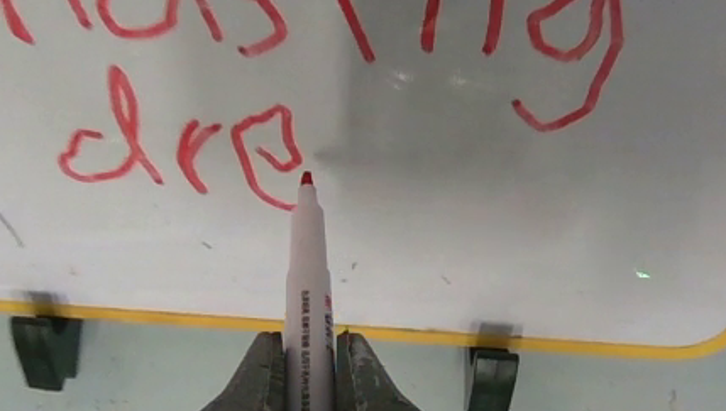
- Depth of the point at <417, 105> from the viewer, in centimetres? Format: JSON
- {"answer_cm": 18.9}
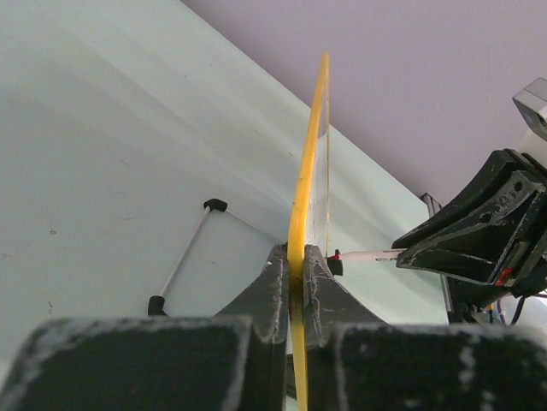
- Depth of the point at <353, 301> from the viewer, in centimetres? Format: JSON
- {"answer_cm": 8.5}
